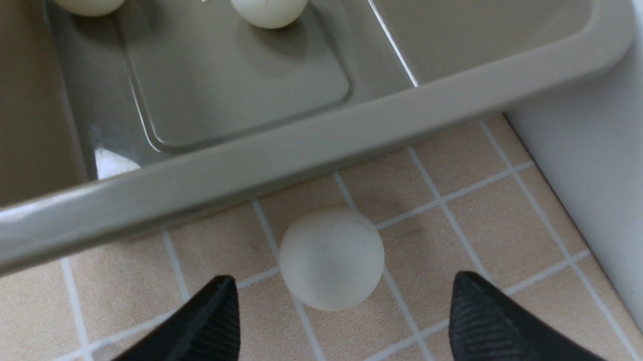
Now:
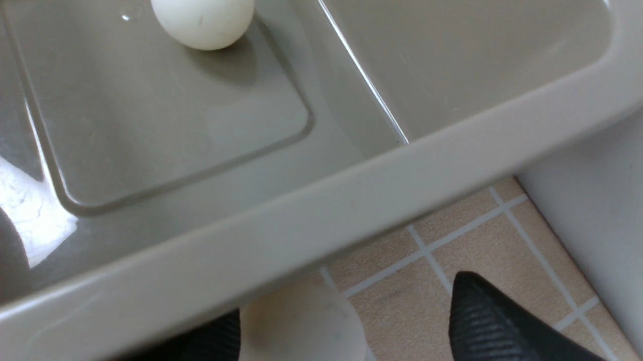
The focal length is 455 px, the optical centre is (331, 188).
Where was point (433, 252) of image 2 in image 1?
[447, 203]
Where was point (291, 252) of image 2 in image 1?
[332, 146]
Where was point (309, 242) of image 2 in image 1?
[345, 141]
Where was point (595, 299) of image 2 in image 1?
[587, 250]
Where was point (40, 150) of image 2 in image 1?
[136, 103]
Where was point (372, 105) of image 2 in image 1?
[403, 79]
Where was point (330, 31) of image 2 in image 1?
[371, 17]
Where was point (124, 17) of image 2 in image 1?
[203, 0]
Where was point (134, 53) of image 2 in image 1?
[210, 29]
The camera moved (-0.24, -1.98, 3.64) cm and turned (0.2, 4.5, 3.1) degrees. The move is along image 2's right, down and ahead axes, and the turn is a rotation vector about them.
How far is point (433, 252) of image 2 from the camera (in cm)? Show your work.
Same point in image 1: (447, 203)
Lens distortion: small
With the camera's turn undone = (447, 203) rotated by (-0.2, -4.5, -3.1) degrees = (410, 199)
Disparity in y = 199 − 252 = -53 px
Pixels from centre = 199 − 188 = 11 px
Depth = (focal length × move down − pixels from centre × move ahead) / disparity = (455 × (-1.98) − 11 × 3.64) / (-53) = (-900.9 − 40.04) / (-53) = -940.94 / (-53) = 17.8 cm
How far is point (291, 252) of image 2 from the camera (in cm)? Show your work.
Same point in image 1: (332, 146)
Lens distortion: small
With the camera's turn undone = (332, 146) rotated by (-0.2, -4.5, -3.1) degrees = (294, 148)
Disparity in y = 148 − 252 = -104 px
Pixels from centre = 148 − 188 = -40 px
Depth = (focal length × move down − pixels from centre × move ahead) / disparity = (455 × (-1.98) − (-40) × 3.64) / (-104) = (-900.9 − (-145.6)) / (-104) = -755.3 / (-104) = 7.3 cm
